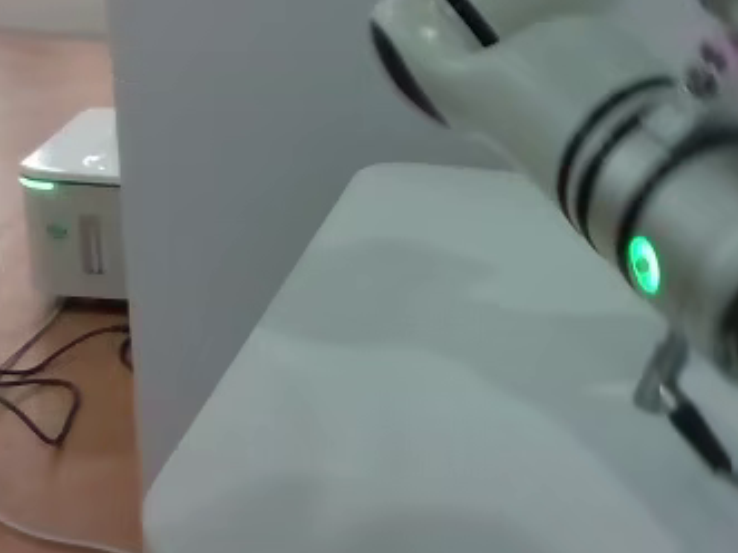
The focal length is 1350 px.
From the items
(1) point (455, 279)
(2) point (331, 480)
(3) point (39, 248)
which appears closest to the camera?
(2) point (331, 480)

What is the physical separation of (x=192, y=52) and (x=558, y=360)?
0.357 meters

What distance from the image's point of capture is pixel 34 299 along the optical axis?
238.3 cm

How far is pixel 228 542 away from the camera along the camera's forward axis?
445mm

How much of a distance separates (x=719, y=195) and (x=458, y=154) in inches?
17.15

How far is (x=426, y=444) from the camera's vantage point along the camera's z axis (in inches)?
19.80

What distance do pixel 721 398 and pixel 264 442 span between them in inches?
7.39

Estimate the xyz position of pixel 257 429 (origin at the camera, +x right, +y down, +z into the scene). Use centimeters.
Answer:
(-4.1, 5.7, 51.2)

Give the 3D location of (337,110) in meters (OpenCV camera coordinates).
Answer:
(-0.019, -0.100, 0.817)

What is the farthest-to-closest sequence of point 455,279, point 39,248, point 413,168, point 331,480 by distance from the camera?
1. point 39,248
2. point 413,168
3. point 455,279
4. point 331,480

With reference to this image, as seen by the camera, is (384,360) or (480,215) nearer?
(384,360)

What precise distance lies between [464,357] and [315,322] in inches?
2.79

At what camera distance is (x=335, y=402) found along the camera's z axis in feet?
1.746

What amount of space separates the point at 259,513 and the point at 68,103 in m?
3.125

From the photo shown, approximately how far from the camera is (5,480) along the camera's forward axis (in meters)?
1.851

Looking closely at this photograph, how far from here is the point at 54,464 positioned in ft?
6.204

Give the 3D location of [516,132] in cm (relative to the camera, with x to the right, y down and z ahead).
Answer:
(4.7, -4.7, 43.5)

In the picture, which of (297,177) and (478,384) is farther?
(297,177)

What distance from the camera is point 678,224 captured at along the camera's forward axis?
0.384 meters

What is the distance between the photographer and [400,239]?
2.258ft

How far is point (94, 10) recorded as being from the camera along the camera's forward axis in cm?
421.8

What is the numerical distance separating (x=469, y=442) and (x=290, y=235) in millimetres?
377

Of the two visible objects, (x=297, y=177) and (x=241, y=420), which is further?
(x=297, y=177)
